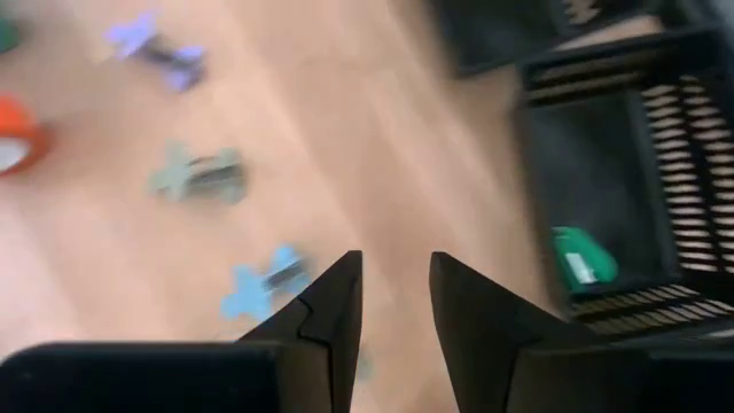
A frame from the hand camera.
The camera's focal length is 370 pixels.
If one arm comes in from the left edge of the photo and another from the right, which arm is farther from the black basket near (658, 149), left or right?
[A] right
[B] left
B
Seen from the wrist camera, if the green stapler near (583, 258) were carried over to a box held by the gripper, which way would the green stapler near (583, 258) move, left or right?
[A] left
[B] right
A
